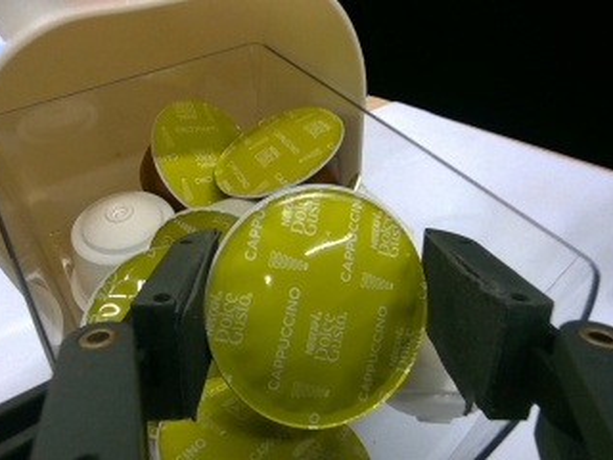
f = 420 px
Pixel (261, 280) is how far from the camera? Roughly is fine. Say it as you would aloud. Answer: nine centimetres
Does pixel (154, 288) sit beyond the 10 centimetres mark from the camera? True or false? Answer: false
Camera distance of pixel (483, 137)? Roughly is fine. Say it as you would aloud. Answer: forty-eight centimetres
